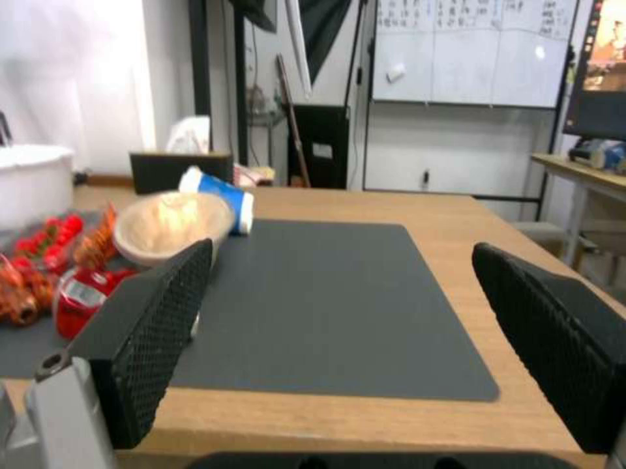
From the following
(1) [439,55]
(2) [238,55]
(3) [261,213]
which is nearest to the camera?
(3) [261,213]

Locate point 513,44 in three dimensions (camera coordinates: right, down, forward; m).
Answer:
(1.487, -1.086, 2.356)

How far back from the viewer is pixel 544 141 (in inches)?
108.49

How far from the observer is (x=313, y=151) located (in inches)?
112.17

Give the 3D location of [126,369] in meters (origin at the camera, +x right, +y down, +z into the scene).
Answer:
(-0.040, 0.021, 0.067)

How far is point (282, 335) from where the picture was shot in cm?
33.9

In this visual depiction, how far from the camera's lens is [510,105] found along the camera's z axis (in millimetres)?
2466

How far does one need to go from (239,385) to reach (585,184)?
4.554 ft

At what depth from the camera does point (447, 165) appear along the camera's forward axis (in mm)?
2958

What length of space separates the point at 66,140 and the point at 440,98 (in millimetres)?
2403

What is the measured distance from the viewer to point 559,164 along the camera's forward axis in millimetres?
1274

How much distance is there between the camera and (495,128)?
2849 millimetres

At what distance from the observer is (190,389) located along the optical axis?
0.28 m

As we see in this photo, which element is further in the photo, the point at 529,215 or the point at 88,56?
the point at 529,215

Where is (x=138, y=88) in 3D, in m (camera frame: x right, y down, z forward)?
(-0.442, -0.280, 0.786)

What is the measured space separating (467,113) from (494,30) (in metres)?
0.58

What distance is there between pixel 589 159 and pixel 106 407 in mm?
1667

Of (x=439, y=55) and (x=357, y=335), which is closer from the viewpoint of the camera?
(x=357, y=335)

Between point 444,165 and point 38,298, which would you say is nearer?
point 38,298

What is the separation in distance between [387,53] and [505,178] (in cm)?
149.3

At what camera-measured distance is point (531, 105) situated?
96.83 inches

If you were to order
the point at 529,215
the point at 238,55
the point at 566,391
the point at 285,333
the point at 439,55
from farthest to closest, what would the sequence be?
1. the point at 529,215
2. the point at 439,55
3. the point at 238,55
4. the point at 285,333
5. the point at 566,391

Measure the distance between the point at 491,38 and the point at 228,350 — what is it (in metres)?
2.75
